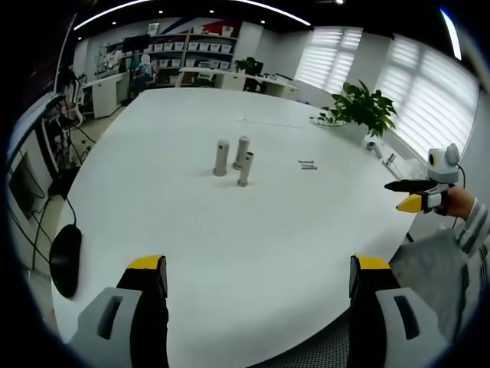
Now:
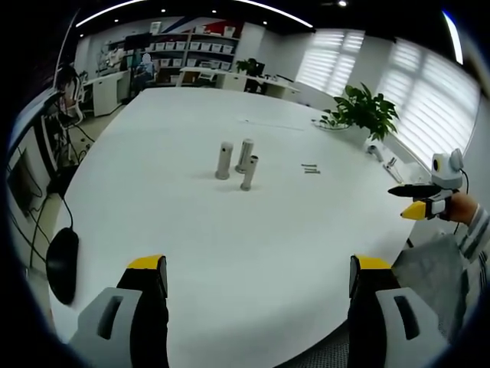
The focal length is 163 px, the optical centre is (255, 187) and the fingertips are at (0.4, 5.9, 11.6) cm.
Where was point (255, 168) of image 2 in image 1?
[250, 164]
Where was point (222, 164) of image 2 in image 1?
[219, 161]
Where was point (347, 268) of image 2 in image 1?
[347, 267]
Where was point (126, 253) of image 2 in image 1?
[126, 251]
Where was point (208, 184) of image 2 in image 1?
[206, 181]
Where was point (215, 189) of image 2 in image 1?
[213, 186]
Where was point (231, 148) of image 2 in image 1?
[228, 145]
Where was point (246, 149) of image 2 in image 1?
[242, 147]
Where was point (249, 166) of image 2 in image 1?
[245, 163]
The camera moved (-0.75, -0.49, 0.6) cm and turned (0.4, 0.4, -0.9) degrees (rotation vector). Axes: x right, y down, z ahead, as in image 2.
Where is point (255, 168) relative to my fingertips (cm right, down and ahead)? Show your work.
Same point in image 1: (250, 164)
Lens distortion: small
Corrected for the turn = (250, 164) rotated by (-0.4, -0.4, 0.9) degrees = (249, 165)
Parallax in x = 249 - 255 = -6 px, too small to triangulate
Depth by eye ≈ 25.6 cm
Right of the camera = (x - centre x) × depth / focal length = (255 - 255) × 25.6 / 163 = 0.0 cm
Down from the camera = (y - centre y) × depth / focal length = (168 - 187) × 25.6 / 163 = -3.0 cm
Offset = (right, down, depth) - fingertips = (0.0, -3.0, 25.6) - (0.4, 5.9, 11.6) = (-0.4, -8.9, 14.0) cm
Is that point where the fingertips would close? no
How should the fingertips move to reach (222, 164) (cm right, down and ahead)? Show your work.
Same point in image 1: (219, 161)
Lens distortion: small
Corrected for the turn = (219, 161) rotated by (-0.4, -0.4, 0.9) degrees = (218, 162)
Parallax in x = 218 - 222 = -4 px, too small to triangulate
Depth by eye ≈ 26.6 cm
Right of the camera ≈ -5.6 cm
Down from the camera ≈ -3.8 cm
Offset = (right, down, depth) - fingertips = (-5.6, -3.8, 26.6) - (0.4, 5.9, 11.6) = (-6.0, -9.7, 15.0) cm
Is that point where the fingertips would close? no
